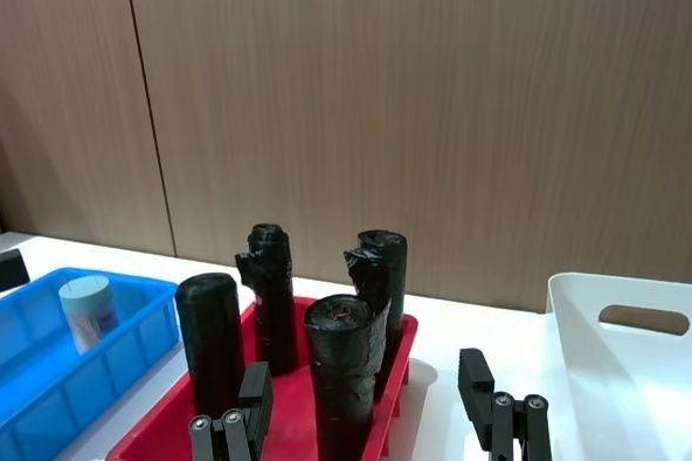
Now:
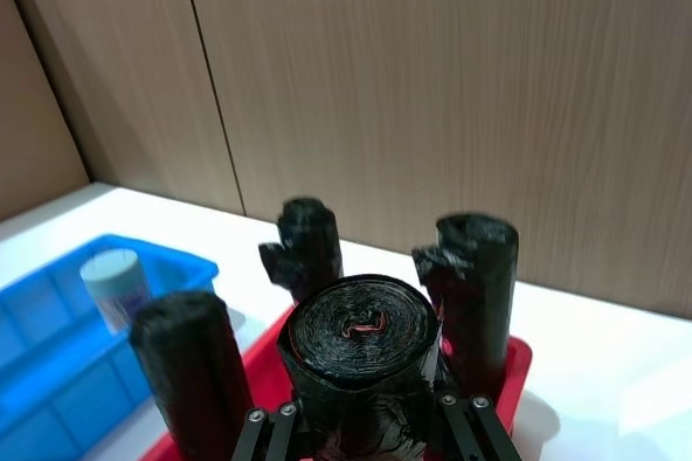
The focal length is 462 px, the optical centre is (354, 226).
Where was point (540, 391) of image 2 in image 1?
[422, 357]
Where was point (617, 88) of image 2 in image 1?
[459, 157]
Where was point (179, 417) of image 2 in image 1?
[200, 359]
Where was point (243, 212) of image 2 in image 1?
[174, 253]
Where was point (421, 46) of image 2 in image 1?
[333, 124]
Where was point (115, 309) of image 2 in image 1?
[89, 323]
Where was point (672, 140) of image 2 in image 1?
[492, 190]
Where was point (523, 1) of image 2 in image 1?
[400, 101]
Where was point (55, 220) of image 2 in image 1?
out of view
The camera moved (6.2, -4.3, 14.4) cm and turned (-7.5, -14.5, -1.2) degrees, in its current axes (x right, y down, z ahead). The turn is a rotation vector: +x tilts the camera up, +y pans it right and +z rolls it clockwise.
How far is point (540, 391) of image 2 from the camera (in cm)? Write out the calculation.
Same point in image 1: (422, 357)
Lens distortion: small
With the camera's turn undone = (422, 357) rotated by (7.5, 14.5, 1.2) degrees = (543, 303)
Disparity in y = 303 - 391 = -88 px
Pixels from centre = 303 - 226 = 77 px
Depth = (focal length × move down - pixels from centre × move ahead) / disparity = (462 × (-4.3) - 77 × 14.4) / (-88) = (-1986.6 - 1108.8) / (-88) = -3095.4 / (-88) = 35.2 cm
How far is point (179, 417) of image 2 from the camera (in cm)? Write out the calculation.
Same point in image 1: (200, 359)
Lens distortion: small
With the camera's turn undone = (200, 359) rotated by (7.5, 14.5, 1.2) degrees = (323, 289)
Disparity in x = 323 - 179 = 144 px
Pixels from centre = 323 - 354 = -31 px
Depth = (focal length × move right - pixels from centre × move ahead) / disparity = (462 × 6.2 - (-31) × 14.4) / 144 = (2864.4 - (-446.4)) / 144 = 3310.8 / 144 = 23.0 cm
